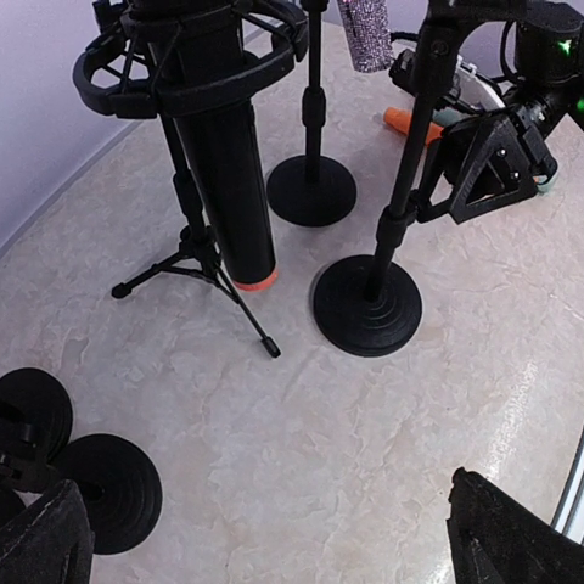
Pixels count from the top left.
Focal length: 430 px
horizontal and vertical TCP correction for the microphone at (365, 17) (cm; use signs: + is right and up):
8.0, 15.6
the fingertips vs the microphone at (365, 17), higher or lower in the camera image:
lower
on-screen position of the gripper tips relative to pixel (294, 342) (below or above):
below
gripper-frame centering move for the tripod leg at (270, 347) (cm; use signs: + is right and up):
0.8, -13.8
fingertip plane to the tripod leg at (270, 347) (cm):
28.1
